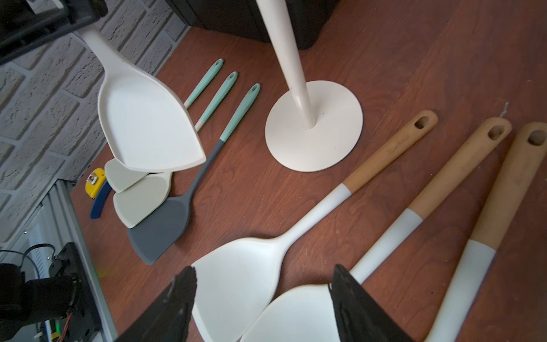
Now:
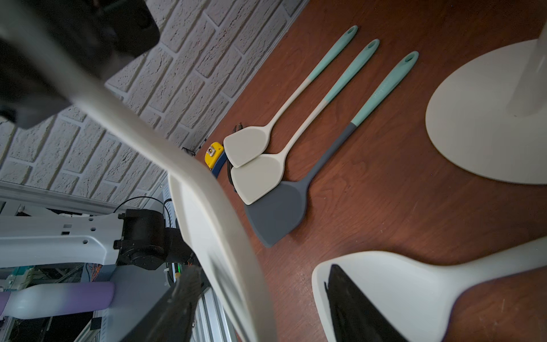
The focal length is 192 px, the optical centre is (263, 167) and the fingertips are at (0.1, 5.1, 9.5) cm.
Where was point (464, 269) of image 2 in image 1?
[286, 236]
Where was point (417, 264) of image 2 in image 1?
[262, 241]
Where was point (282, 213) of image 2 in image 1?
[166, 228]
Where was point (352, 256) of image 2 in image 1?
[216, 251]
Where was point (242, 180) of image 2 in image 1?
[125, 204]
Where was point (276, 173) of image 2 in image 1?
[162, 191]
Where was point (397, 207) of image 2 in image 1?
[252, 202]
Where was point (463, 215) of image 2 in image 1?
[286, 198]
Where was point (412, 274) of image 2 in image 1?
[259, 249]
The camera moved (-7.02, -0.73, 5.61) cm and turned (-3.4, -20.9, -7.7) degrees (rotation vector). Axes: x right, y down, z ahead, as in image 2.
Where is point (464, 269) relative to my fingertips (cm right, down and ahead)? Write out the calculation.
Same point in image 1: (286, 236)
Lens distortion: small
Corrected for the turn = (286, 236) rotated by (3.4, 20.9, 7.7) degrees = (352, 238)
Shift in x = 352 - 464 = -112 px
Pixels from centre = 352 - 263 = 89 px
Depth = (focal length · move right - pixels from centre · move ahead) / shift = (192 · (-7.02) - 89 · 5.61) / (-112) = (-1347.84 - 499.29) / (-112) = -1847.13 / (-112) = 16.5 cm
Right of the camera ≈ 17.3 cm
Down from the camera ≈ 8.1 cm
Offset = (right, down, depth) - fingertips = (17.3, 8.1, 16.5) - (0.1, 5.1, 9.5) = (17.2, 3.0, 7.0) cm
Between the fingers? no
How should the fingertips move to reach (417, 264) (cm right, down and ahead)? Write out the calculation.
Same point in image 1: (262, 241)
Lens distortion: small
Corrected for the turn = (262, 241) rotated by (3.4, 20.9, 7.7) degrees = (324, 236)
Shift in x = 324 - 417 = -93 px
Pixels from centre = 324 - 263 = 61 px
Depth = (focal length · move right - pixels from centre · move ahead) / shift = (192 · (-7.02) - 61 · 5.61) / (-93) = (-1347.84 - 342.21) / (-93) = -1690.05 / (-93) = 18.2 cm
Right of the camera ≈ 14.6 cm
Down from the camera ≈ 8.6 cm
Offset = (right, down, depth) - fingertips = (14.6, 8.6, 18.2) - (0.1, 5.1, 9.5) = (14.5, 3.5, 8.7) cm
Between the fingers? no
